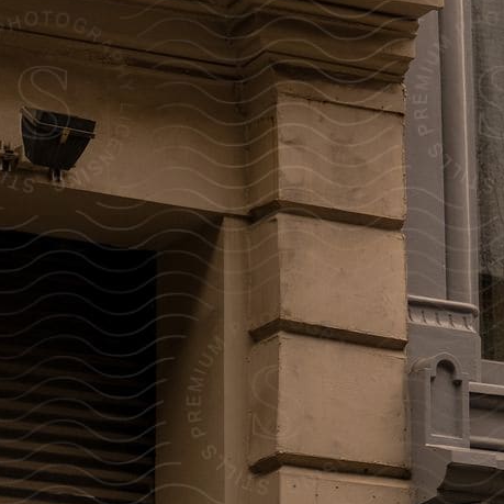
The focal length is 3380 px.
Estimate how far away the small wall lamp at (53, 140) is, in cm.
1222.7
